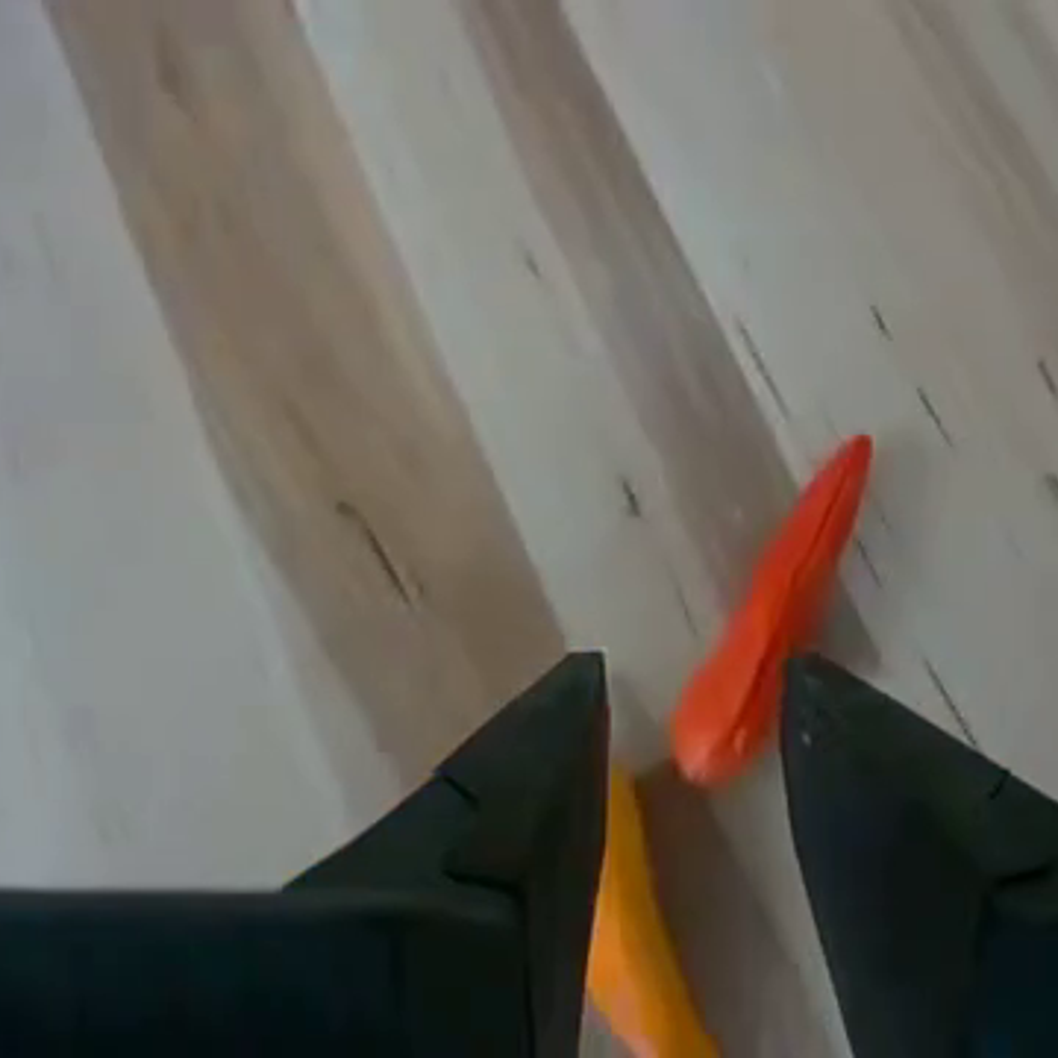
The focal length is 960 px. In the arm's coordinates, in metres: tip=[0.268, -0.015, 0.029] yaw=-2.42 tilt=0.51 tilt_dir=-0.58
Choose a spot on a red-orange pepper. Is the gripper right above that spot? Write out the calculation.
Red-orange pepper: pixel (774, 603)
Where the gripper would land: (718, 697)
Error right in the picture ≈ 0.008 m
Error up in the picture ≈ 0.014 m
Picture right, in the arm's axes = (cos(yaw), sin(yaw)) = (cos(-2.42), sin(-2.42)) = (-0.751, -0.661)
Picture up, in the arm's axes = (-sin(yaw), cos(yaw)) = (0.661, -0.751)
Move = error right · picture right + error up · picture up = 0.008 · (-0.751, -0.661) + 0.014 · (0.661, -0.751) = (0.003, -0.016) m
Target = tip + move = (0.268, -0.015) + (0.003, -0.016) = (0.271, -0.031) m
Distance to move = √(0.003² + (-0.016)²) = 0.016 m
Lined up (within 0.02 m)? 0.016 < 0.02, so yes
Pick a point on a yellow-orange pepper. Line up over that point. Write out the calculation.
Yellow-orange pepper: pixel (627, 927)
Where the gripper would land: (718, 697)
Error right in the picture ≈ -0.014 m
Error up in the picture ≈ -0.033 m
Picture right, in the arm's axes = (cos(yaw), sin(yaw)) = (cos(-2.42), sin(-2.42)) = (-0.751, -0.661)
Picture up, in the arm's axes = (-sin(yaw), cos(yaw)) = (0.661, -0.751)
Move = error right · picture right + error up · picture up = -0.014 · (-0.751, -0.661) + (-0.033) · (0.661, -0.751) = (-0.011, 0.034) m
Target = tip + move = (0.268, -0.015) + (-0.011, 0.034) = (0.257, 0.019) m
Distance to move = √((-0.011)² + 0.034²) = 0.036 m
Already lined up (within 0.02 m)? 0.036 ≥ 0.02, so no
